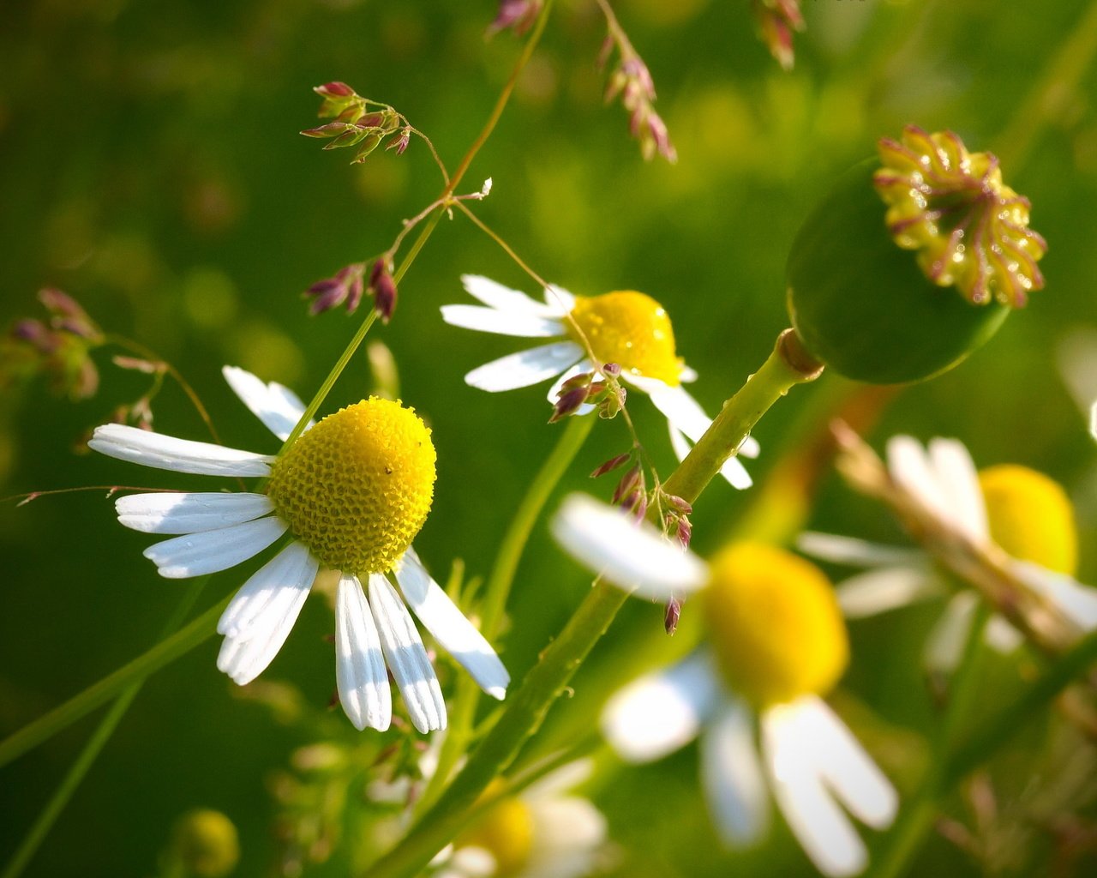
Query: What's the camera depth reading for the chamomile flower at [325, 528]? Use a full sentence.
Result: In this image, the depth of the chamomile flower at [325, 528] is roughly 88 millimeters.
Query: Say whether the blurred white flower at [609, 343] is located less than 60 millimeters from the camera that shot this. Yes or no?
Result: no
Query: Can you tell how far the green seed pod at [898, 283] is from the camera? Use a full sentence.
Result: The camera's distance to the green seed pod at [898, 283] comes out to 77 millimeters.
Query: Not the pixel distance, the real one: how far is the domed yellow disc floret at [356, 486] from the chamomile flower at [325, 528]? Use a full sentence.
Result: As the crow flies, the domed yellow disc floret at [356, 486] to the chamomile flower at [325, 528] is 3 millimeters.
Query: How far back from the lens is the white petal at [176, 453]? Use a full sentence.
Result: From the lens, the white petal at [176, 453] is about 87 millimeters away.
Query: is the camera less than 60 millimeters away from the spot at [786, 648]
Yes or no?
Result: no
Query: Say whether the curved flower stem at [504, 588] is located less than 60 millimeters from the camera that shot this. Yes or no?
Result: no
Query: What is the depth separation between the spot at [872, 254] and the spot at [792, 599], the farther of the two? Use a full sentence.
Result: The distance from the camera to the spot at [792, 599] exceeds that to the spot at [872, 254] by 44 millimeters.
